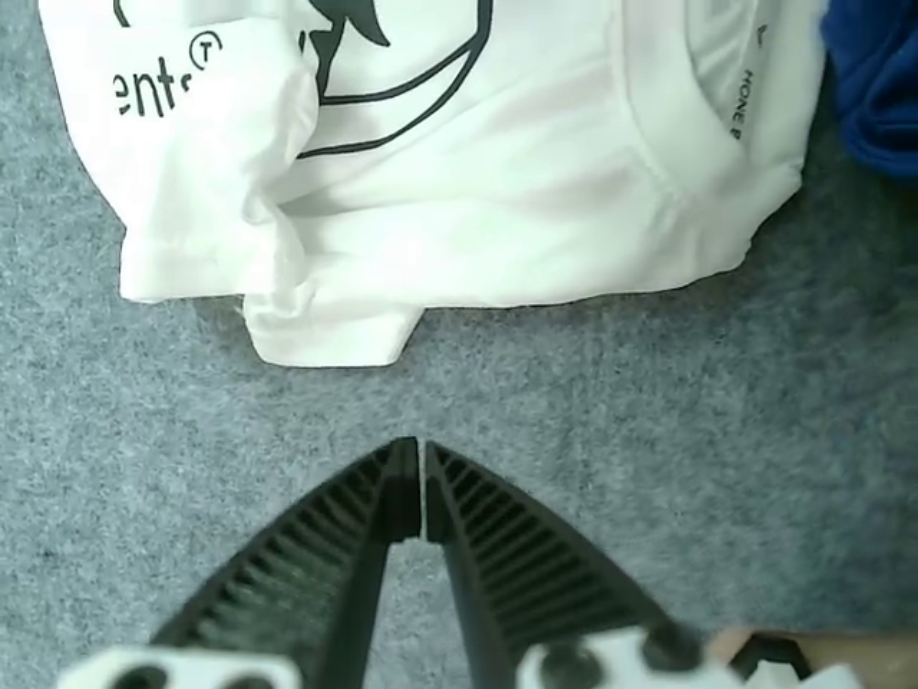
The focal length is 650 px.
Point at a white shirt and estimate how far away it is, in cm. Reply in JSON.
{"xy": [474, 201], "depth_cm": 20.1}
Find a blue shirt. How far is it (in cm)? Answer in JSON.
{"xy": [875, 86], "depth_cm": 17.2}
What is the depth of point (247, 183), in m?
0.187
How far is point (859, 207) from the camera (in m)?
0.188
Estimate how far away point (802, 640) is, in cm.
21.3
